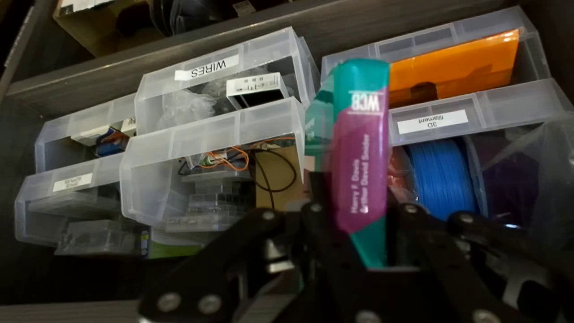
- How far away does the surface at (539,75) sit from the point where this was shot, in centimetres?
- 39.7 cm from the camera.
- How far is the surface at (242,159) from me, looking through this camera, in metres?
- Estimated at 0.517 m.
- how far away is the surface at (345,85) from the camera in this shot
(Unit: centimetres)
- Its depth is about 13.3 cm.
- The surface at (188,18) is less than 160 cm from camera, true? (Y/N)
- Y
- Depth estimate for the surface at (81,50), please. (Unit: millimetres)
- 786 mm or so.
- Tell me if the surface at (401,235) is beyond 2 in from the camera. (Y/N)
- Y
